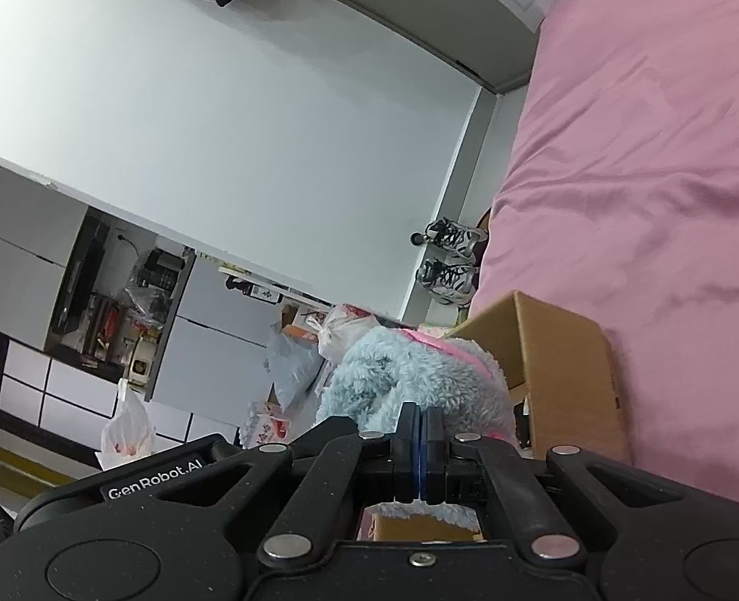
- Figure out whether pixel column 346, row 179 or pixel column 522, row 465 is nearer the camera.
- Pixel column 522, row 465.
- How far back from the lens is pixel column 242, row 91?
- About 1.20 m.
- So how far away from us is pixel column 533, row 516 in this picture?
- About 0.06 m.
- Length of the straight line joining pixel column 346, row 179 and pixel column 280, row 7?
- About 0.62 m.
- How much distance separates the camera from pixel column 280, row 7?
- About 1.21 m.
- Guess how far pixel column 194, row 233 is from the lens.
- About 1.19 m.
